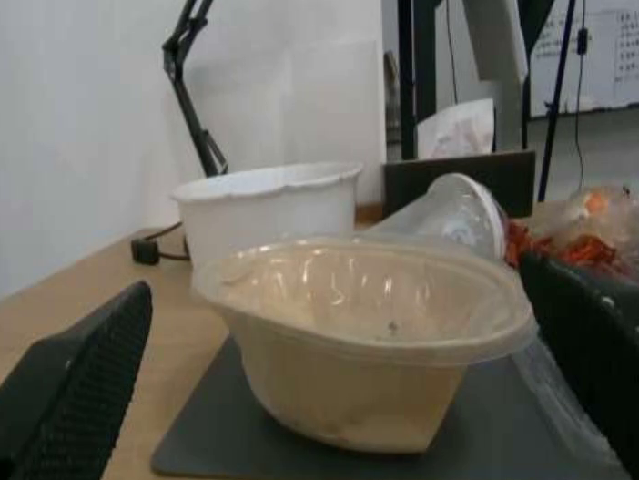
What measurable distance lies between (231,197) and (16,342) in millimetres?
243

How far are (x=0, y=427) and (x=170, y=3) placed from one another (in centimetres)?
84.2

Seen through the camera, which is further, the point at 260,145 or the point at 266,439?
the point at 260,145

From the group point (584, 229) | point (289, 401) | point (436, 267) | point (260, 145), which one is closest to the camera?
point (289, 401)

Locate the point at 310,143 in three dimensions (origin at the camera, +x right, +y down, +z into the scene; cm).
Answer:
(-1.6, -12.6, 78.1)

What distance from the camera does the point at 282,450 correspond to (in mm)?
251

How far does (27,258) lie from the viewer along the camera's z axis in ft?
3.015

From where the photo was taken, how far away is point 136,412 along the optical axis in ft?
0.974

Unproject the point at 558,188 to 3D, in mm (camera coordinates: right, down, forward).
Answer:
(1424, -228, 2726)

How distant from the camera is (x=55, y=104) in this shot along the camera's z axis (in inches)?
33.64

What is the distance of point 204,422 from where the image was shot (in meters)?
0.280

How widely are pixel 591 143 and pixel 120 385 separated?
3077 millimetres

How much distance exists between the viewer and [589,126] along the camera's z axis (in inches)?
104.38

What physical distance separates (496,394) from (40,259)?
3.128ft

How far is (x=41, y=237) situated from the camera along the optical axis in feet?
2.976

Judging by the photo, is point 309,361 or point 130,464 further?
point 130,464

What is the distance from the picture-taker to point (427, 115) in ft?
2.983

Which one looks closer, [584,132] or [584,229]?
[584,229]

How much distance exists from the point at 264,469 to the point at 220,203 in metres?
0.234

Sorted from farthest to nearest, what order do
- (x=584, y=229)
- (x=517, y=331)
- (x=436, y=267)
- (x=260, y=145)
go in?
(x=260, y=145), (x=584, y=229), (x=436, y=267), (x=517, y=331)

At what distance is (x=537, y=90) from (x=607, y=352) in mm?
2649

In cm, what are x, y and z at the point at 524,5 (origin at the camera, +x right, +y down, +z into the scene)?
(55.6, -47.9, 123.2)

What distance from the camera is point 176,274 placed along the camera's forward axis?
0.581 meters
